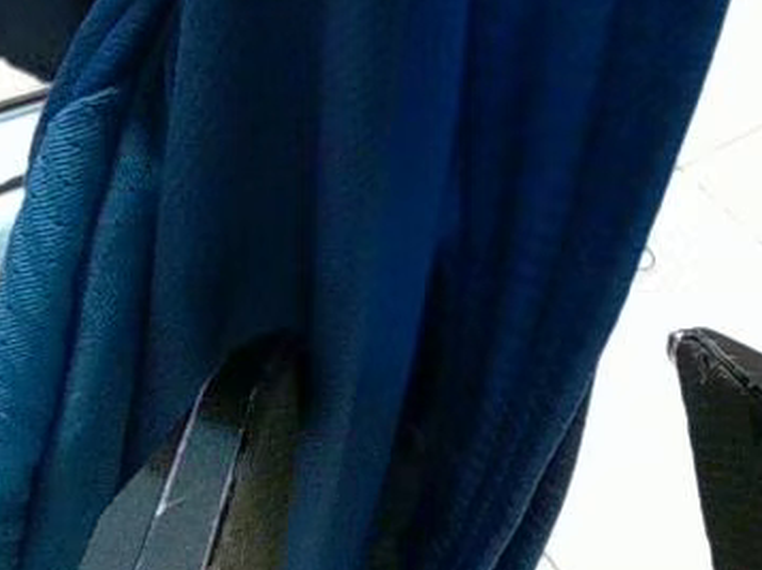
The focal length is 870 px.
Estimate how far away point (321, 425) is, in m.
0.10
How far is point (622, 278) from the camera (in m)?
0.10
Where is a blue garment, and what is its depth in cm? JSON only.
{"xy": [385, 71], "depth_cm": 8.7}
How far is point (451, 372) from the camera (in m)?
0.11
